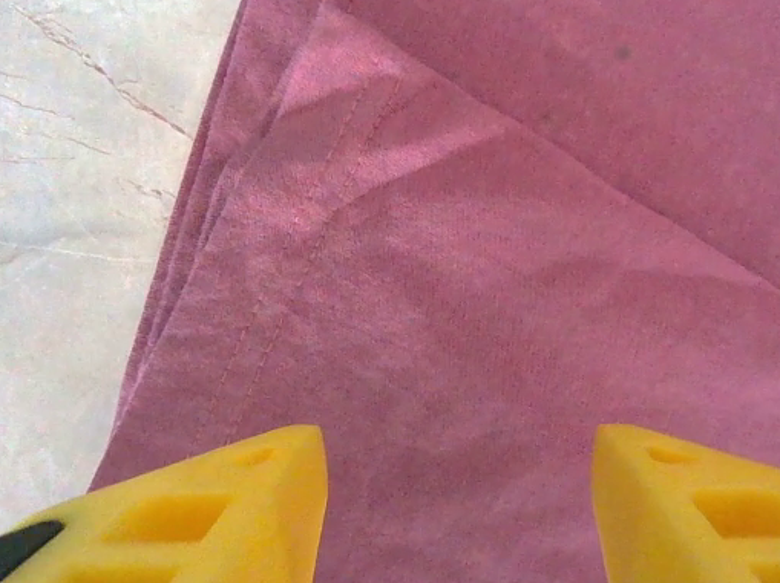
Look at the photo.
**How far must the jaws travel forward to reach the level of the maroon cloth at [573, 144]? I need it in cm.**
6.9 cm

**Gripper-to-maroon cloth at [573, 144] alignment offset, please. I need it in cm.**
2.8 cm to the right / 2.8 cm up

